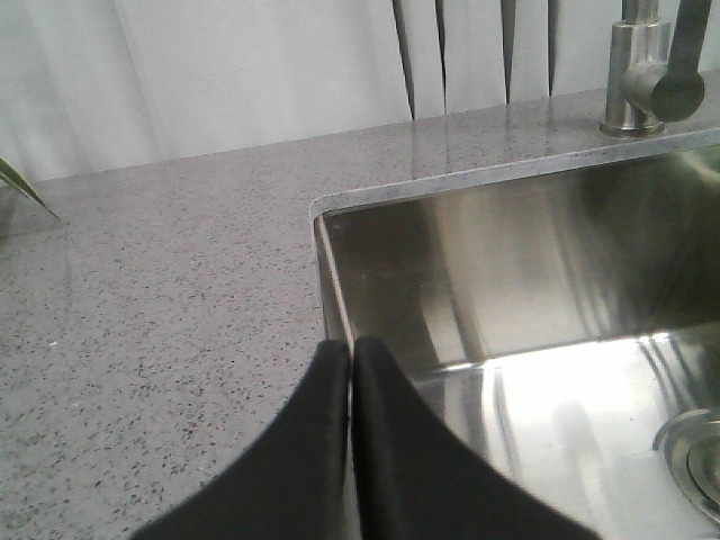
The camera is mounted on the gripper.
- farther from camera: the point at (24,302) than the point at (447,510)? Yes or no?
- Yes.
- At what distance from the camera does the point at (567,401) appear?
- Around 51.3 centimetres.
- Determine whether the point at (378,464) is positioned at a distance of less than 3.2 centimetres from the camera. Yes or no?
- No.
- Depth reading at the point at (46,145)?
- Around 62.2 centimetres.
- Can you measure the point at (24,302) to the point at (60,192)?
- Around 23.8 centimetres.
